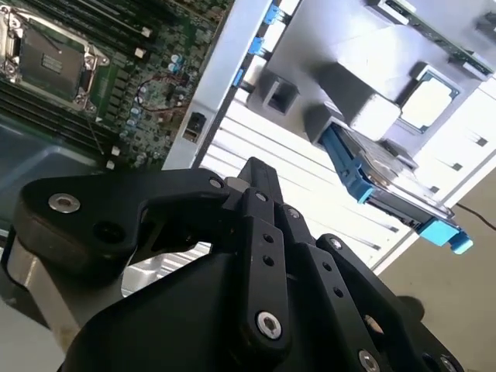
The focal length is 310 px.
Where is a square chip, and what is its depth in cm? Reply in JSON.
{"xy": [50, 63], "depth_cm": 31.2}
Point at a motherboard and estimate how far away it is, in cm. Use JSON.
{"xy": [101, 77], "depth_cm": 31.9}
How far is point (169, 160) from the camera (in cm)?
20.5
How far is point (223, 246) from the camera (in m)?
0.11
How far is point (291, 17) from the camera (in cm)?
30.7
